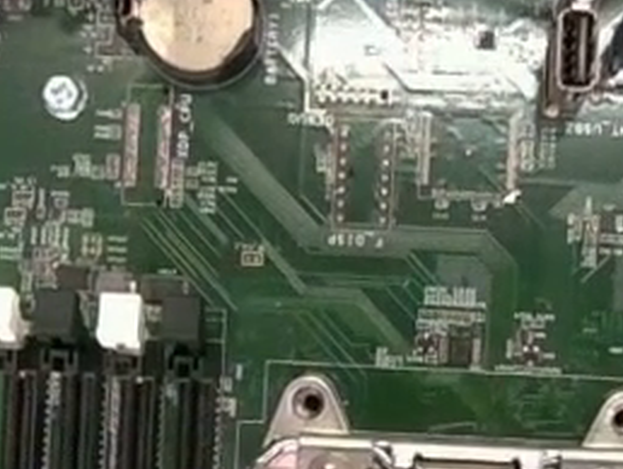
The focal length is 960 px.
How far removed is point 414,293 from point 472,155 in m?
0.027

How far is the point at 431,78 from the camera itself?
6.85 inches

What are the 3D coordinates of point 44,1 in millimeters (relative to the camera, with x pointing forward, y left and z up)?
(183, 47, 41)

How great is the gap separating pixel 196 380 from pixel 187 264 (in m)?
0.021

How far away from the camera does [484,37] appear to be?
0.174 metres

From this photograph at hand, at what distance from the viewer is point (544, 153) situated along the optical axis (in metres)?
0.170

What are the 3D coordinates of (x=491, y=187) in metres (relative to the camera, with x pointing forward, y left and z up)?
(0.170, -0.032, 0.008)

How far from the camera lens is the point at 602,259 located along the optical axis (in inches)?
6.55

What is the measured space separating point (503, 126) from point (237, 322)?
58 millimetres

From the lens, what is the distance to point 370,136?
0.569ft

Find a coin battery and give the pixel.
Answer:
(187, 13)

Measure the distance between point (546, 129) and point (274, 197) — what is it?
0.050 metres

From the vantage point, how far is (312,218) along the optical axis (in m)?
0.172

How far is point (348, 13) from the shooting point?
6.98 inches

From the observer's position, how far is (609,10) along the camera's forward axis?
0.173 metres
